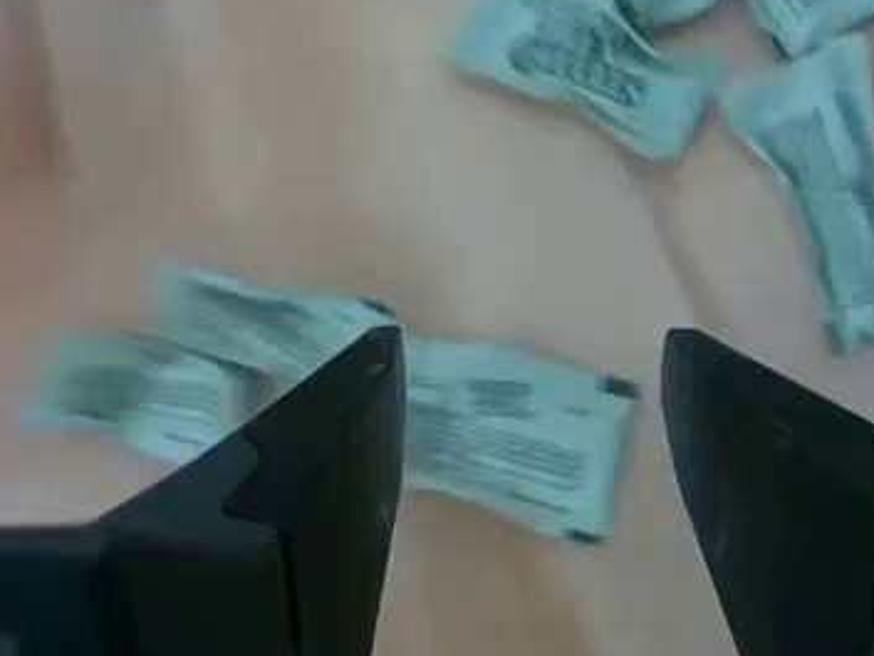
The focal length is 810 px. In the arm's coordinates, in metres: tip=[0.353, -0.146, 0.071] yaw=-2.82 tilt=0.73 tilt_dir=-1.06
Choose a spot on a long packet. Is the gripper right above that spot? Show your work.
Long packet: pixel (798, 112)
Where the gripper would land: (561, 418)
Gap right in the image ≈ 0.052 m
Gap up in the image ≈ 0.059 m
Image right, in the arm's axes = (cos(yaw), sin(yaw)) = (cos(-2.82), sin(-2.82)) = (-0.949, -0.316)
Image up, in the arm's axes = (-sin(yaw), cos(yaw)) = (0.316, -0.949)
Move = gap right × image right + gap up × image up = 0.052 × (-0.949, -0.316) + 0.059 × (0.316, -0.949) = (-0.031, -0.072) m
Target = tip + move = (0.353, -0.146) + (-0.031, -0.072) = (0.322, -0.218) m
Distance to move = √((-0.031)² + (-0.072)²) = 0.078 m
Lined up (within 0.02 m)? 0.078 ≥ 0.02, so no
